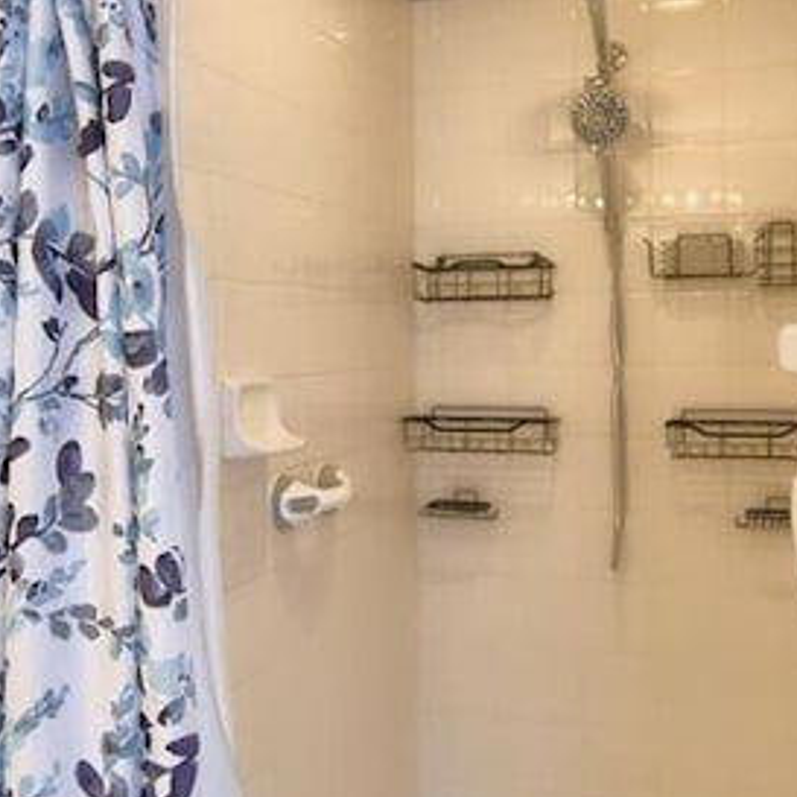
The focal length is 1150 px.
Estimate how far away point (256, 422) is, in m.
1.717
